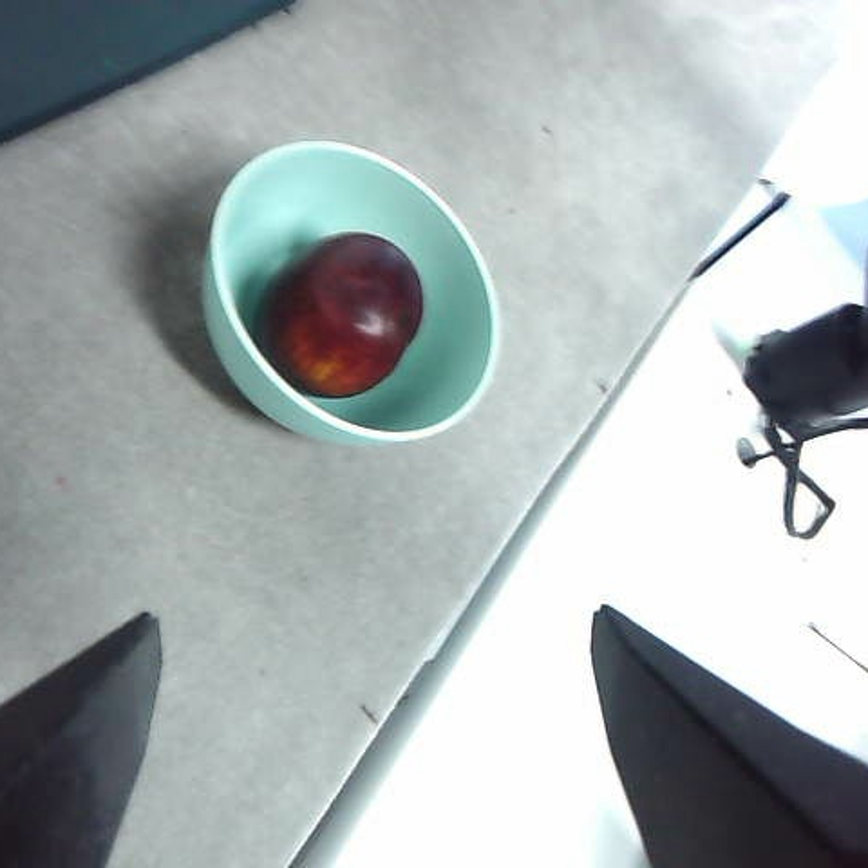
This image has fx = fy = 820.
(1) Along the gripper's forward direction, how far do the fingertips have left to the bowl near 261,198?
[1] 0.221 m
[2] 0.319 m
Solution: 1
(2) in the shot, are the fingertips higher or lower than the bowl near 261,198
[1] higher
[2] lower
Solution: 2
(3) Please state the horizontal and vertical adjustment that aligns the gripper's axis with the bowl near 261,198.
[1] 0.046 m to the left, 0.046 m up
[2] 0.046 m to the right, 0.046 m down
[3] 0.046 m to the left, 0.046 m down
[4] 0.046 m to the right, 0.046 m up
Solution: 1
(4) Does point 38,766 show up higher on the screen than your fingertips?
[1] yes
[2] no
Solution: 2
